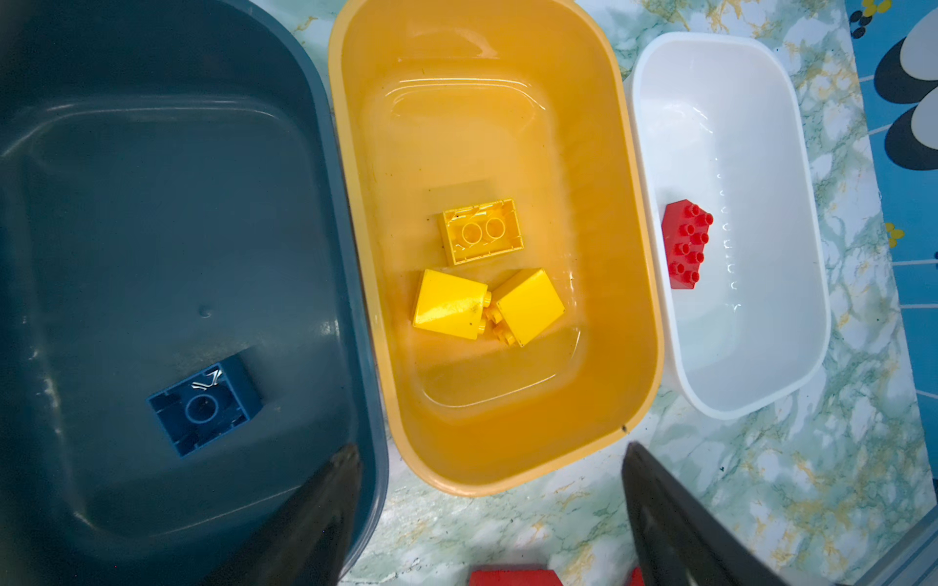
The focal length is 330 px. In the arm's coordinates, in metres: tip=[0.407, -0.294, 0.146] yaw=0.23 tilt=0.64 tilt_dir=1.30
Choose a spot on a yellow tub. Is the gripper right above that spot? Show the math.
Yellow tub: at (458, 126)
Spot straight below the gripper: (418, 374)
Error right in the image ≈ 0.024 m
Error up in the image ≈ 0.157 m
Image right, in the arm's axes = (cos(yaw), sin(yaw)) = (cos(0.23), sin(0.23)) = (0.974, 0.228)
Image up, in the arm's axes = (-sin(yaw), cos(yaw)) = (-0.228, 0.974)
Move = error right × image right + error up × image up = 0.024 × (0.974, 0.228) + 0.157 × (-0.228, 0.974) = (-0.012, 0.158) m
Target = tip + move = (0.407, -0.294) + (-0.012, 0.158) = (0.395, -0.136) m
Distance to move = √((-0.012)² + 0.158²) = 0.158 m
Lined up (within 0.02 m)? 0.158 ≥ 0.02, so no
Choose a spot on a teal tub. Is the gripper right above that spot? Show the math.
Teal tub: at (152, 202)
Spot straight below the gripper: (418, 374)
Error right in the image ≈ -0.141 m
Error up in the image ≈ 0.092 m
Image right, in the arm's axes = (cos(yaw), sin(yaw)) = (cos(0.23), sin(0.23)) = (0.974, 0.228)
Image up, in the arm's axes = (-sin(yaw), cos(yaw)) = (-0.228, 0.974)
Move = error right × image right + error up × image up = -0.141 × (0.974, 0.228) + 0.092 × (-0.228, 0.974) = (-0.158, 0.057) m
Target = tip + move = (0.407, -0.294) + (-0.158, 0.057) = (0.249, -0.237) m
Distance to move = √((-0.158)² + 0.057²) = 0.168 m
Lined up (within 0.02 m)? 0.168 ≥ 0.02, so no
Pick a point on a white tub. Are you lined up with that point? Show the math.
White tub: at (735, 152)
Spot straight below the gripper: (418, 374)
Error right in the image ≈ 0.272 m
Error up in the image ≈ 0.165 m
Image right, in the arm's axes = (cos(yaw), sin(yaw)) = (cos(0.23), sin(0.23)) = (0.974, 0.228)
Image up, in the arm's axes = (-sin(yaw), cos(yaw)) = (-0.228, 0.974)
Move = error right × image right + error up × image up = 0.272 × (0.974, 0.228) + 0.165 × (-0.228, 0.974) = (0.227, 0.223) m
Target = tip + move = (0.407, -0.294) + (0.227, 0.223) = (0.634, -0.071) m
Distance to move = √(0.227² + 0.223²) = 0.318 m
Lined up (within 0.02 m)? 0.318 ≥ 0.02, so no
